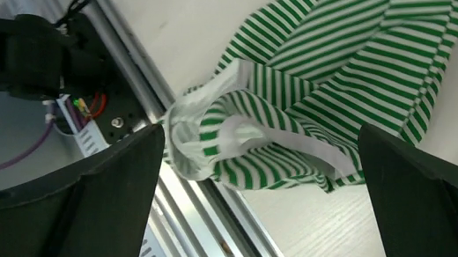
1. how far from the striped cloth at pixel column 350, row 51 are the gripper tips right now
I need it in m.
Around 0.206 metres
